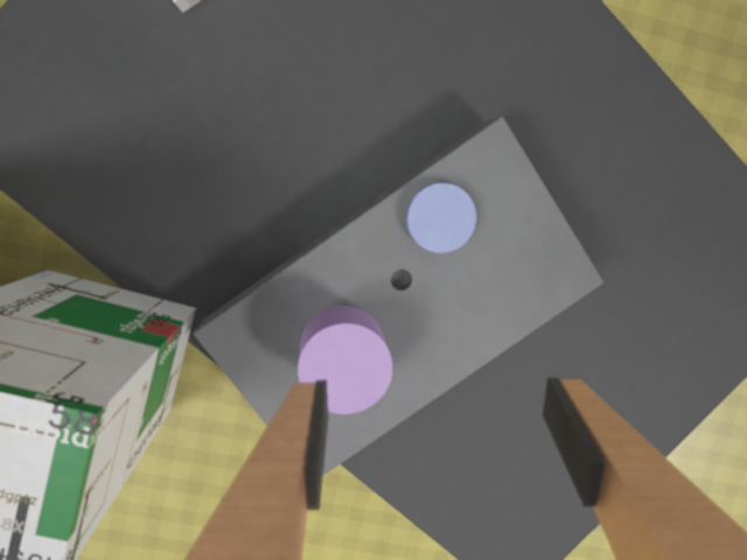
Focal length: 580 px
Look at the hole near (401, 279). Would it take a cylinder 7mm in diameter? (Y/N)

Y

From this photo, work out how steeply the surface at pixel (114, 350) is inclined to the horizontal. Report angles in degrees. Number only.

90

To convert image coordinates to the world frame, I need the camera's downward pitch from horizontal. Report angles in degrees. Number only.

79

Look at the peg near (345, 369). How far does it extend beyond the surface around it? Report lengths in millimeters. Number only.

32

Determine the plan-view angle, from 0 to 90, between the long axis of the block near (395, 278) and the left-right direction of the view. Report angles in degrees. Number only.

35

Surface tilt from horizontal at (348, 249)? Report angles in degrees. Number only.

0

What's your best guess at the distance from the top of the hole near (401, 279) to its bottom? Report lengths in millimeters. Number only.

7

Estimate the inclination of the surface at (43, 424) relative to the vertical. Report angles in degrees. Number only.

90

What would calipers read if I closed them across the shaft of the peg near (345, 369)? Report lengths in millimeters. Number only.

37

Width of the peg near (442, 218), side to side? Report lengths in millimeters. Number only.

30

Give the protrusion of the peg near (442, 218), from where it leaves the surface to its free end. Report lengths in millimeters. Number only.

6

